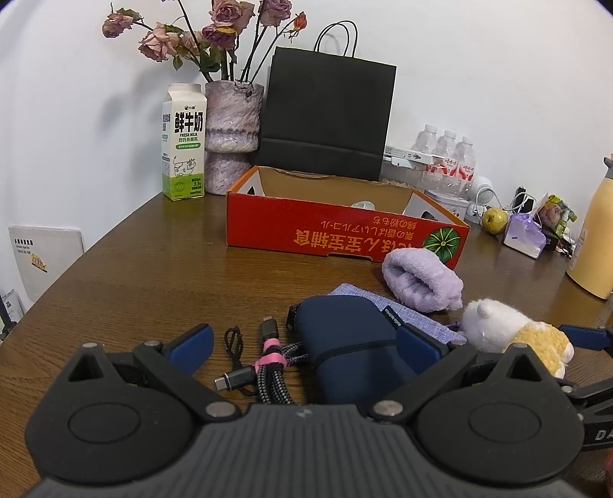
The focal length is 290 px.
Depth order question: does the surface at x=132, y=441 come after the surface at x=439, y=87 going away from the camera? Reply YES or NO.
NO.
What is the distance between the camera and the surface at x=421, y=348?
4.4 in.
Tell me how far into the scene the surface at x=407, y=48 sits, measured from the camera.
21.3 in.
